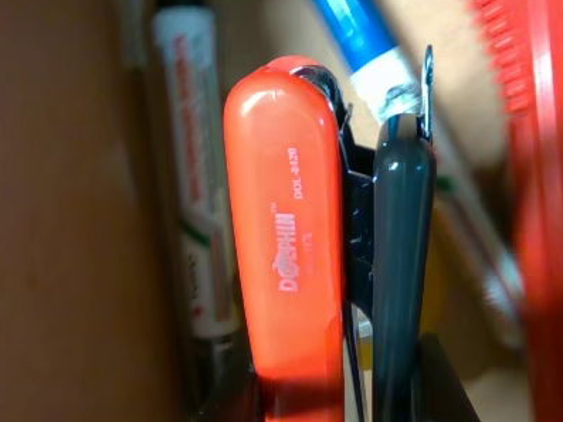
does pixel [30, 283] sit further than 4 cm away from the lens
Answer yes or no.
yes

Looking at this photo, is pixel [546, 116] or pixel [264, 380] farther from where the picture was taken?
pixel [546, 116]

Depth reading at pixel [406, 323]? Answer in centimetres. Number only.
6.7

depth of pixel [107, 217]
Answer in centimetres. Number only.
12.6

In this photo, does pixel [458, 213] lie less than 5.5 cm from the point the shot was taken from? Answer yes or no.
no

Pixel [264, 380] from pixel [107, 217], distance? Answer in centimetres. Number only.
7.1

